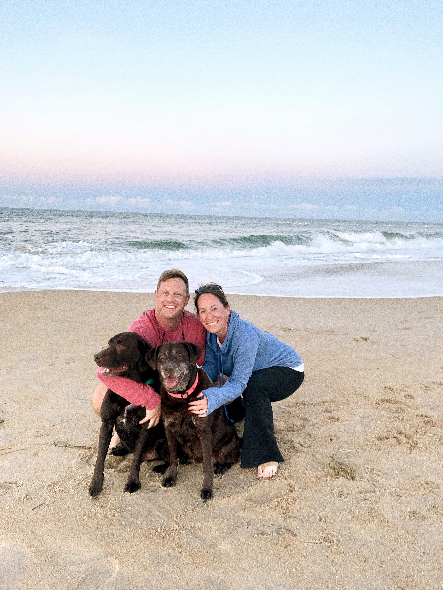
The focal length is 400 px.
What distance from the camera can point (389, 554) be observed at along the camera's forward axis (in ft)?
7.38

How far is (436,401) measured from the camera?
4.16 meters

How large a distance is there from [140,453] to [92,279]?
9.08 m

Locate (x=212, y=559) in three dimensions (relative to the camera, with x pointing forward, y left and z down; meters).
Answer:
(2.25, 0.05, 1.48)

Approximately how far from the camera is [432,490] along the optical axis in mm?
2797

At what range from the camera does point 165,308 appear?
11.3 ft

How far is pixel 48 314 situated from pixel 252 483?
5.59 m

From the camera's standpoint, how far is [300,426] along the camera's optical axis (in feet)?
12.5

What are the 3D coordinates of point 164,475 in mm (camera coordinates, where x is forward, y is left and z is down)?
(3082, 434, 1382)

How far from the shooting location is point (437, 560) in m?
2.20

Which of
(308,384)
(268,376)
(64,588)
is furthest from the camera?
(308,384)

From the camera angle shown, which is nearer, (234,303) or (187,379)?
(187,379)

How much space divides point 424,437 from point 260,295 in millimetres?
6343

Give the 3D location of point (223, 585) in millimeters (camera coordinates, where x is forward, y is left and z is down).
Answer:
(2084, -11, 1502)

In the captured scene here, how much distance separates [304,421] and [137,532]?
77.2 inches

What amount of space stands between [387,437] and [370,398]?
0.78 meters

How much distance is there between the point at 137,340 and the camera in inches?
120

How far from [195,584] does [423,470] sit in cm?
192

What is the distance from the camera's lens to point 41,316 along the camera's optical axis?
23.7 feet

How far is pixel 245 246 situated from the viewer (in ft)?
78.8

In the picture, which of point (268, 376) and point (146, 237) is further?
point (146, 237)

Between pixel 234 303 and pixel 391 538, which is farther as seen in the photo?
pixel 234 303

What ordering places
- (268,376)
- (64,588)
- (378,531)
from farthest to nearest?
(268,376)
(378,531)
(64,588)
